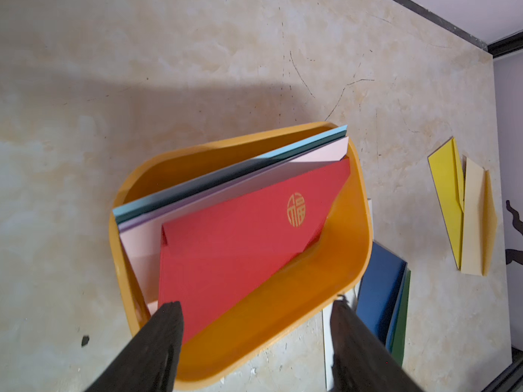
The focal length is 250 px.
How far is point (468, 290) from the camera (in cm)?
51.6
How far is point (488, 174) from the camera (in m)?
0.57
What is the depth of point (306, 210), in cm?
23.4
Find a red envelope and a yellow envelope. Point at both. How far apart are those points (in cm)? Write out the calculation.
Red envelope: pixel (226, 246), depth ≈ 18.7 cm
Yellow envelope: pixel (446, 166), depth ≈ 49.7 cm
Difference across the image ≈ 41.0 cm
Depth difference = 49.7 - 18.7 = 31.0 cm
Distance = √(difference across the image² + depth difference²) = √(41.0² + 31.0²) = 51.4 cm
